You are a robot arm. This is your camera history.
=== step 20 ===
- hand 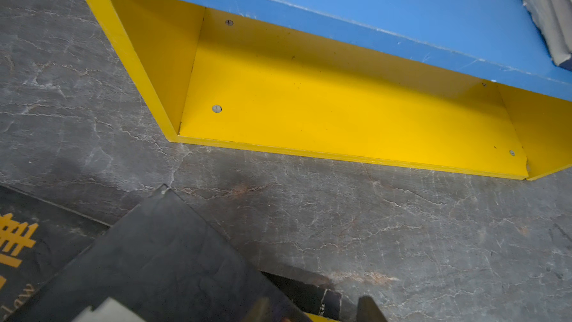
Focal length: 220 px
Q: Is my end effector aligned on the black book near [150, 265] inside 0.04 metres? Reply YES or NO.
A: NO.
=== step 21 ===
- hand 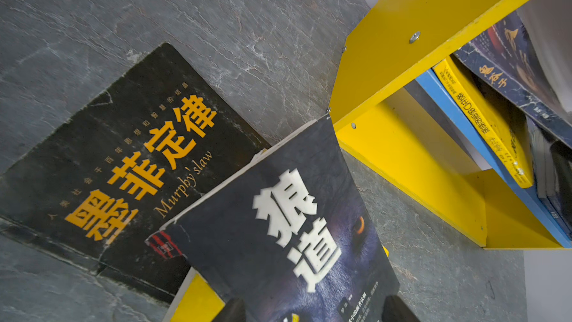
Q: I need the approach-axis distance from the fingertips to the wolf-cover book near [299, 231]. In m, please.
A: 0.083 metres.
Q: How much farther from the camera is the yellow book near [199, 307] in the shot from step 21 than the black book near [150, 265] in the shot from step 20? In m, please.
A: 0.028 metres.
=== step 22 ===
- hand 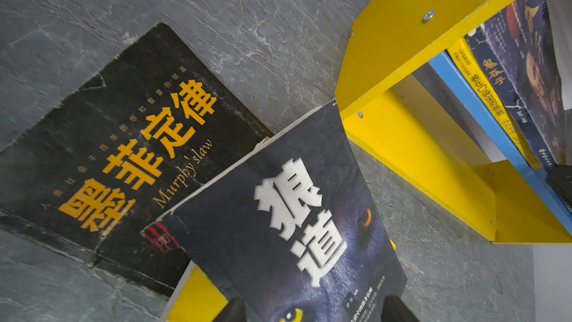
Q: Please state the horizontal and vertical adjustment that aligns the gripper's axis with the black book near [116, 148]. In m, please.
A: Left: 0.125 metres / up: 0.046 metres.
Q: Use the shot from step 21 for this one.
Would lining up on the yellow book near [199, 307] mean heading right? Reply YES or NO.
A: NO.
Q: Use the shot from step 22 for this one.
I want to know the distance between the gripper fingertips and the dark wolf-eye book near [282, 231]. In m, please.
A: 0.071 metres.
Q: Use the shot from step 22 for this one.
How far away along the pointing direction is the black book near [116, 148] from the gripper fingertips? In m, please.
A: 0.076 metres.
